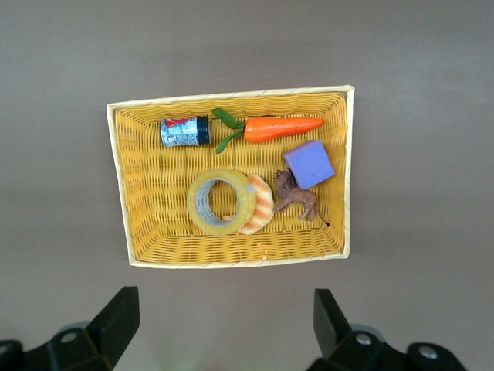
Could you work out the 3D offset from the gripper's fingertips to the tape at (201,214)? Three numbers please, in mm, along the camera axes: x right, y down, z forward.
(-70, -12, 350)

